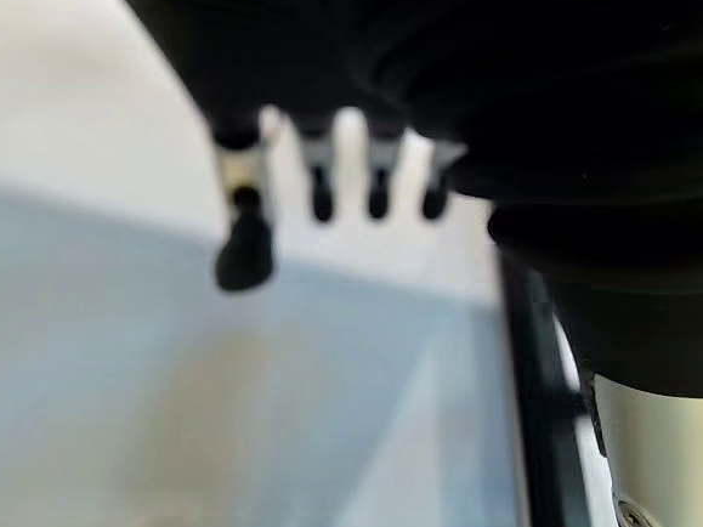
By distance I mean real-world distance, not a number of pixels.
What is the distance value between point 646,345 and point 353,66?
94mm

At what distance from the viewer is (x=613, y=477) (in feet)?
0.481

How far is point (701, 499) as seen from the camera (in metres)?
0.123

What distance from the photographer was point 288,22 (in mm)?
74

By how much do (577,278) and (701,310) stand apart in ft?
0.097

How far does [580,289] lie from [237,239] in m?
0.112

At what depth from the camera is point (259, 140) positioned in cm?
12.4

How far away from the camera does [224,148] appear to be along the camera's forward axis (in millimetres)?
124

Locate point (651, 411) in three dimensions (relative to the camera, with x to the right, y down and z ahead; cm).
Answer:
(9.4, 4.7, 11.4)

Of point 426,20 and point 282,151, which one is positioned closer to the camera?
point 426,20

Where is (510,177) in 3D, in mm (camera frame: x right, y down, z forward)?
(29, -16, 70)

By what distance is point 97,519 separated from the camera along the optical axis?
215mm

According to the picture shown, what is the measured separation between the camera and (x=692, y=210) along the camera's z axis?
63mm

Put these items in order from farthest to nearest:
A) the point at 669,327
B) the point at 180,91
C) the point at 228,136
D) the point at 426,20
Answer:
the point at 180,91 > the point at 228,136 > the point at 669,327 > the point at 426,20

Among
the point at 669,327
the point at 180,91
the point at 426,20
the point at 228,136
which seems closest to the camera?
the point at 426,20

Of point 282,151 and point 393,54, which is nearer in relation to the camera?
point 393,54

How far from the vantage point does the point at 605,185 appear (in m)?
0.061

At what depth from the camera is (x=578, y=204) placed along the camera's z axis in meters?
0.068

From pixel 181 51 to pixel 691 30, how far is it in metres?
0.090

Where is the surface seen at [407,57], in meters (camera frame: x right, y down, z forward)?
(0.010, -0.035, 0.068)

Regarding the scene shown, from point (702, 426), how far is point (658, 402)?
0.62 inches

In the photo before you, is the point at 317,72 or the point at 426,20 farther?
the point at 317,72

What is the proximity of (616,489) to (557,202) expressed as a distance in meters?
0.150
